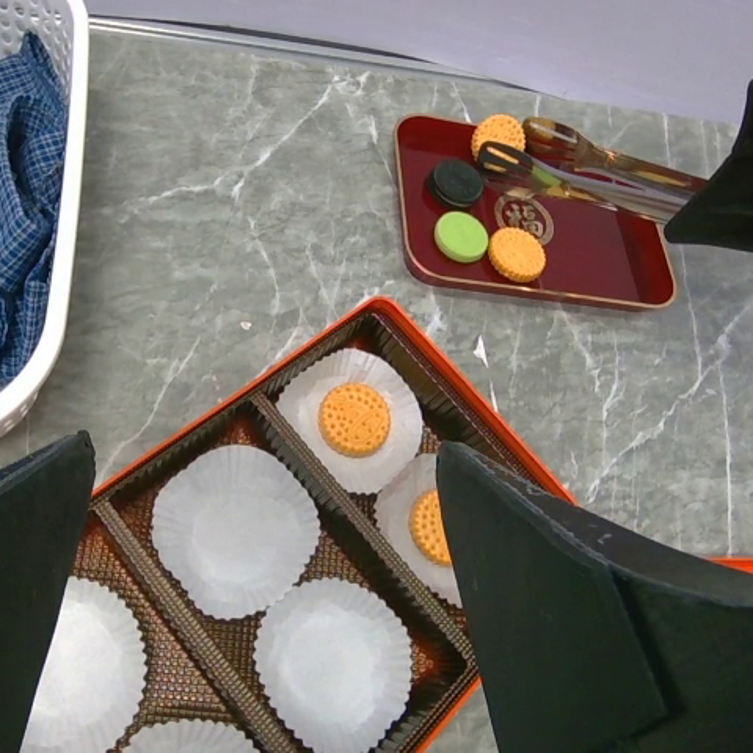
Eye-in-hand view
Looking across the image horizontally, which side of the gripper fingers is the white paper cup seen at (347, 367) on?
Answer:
Right
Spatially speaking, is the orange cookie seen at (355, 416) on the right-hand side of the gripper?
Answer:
Yes
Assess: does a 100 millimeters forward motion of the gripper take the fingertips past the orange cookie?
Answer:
No
